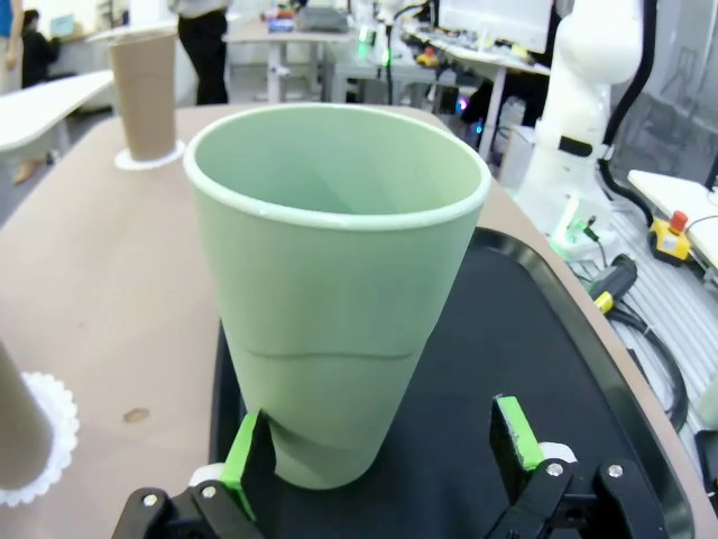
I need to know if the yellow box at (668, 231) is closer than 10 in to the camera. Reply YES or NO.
NO
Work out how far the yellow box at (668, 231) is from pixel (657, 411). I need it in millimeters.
Roughly 599 mm.
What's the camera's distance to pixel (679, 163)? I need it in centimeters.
The camera is 252.3 cm from pixel (679, 163).
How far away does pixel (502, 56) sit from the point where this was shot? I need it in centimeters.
179.4 cm or so.
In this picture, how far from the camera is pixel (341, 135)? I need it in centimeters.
Around 14.2 cm.
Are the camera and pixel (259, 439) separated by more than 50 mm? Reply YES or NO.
YES
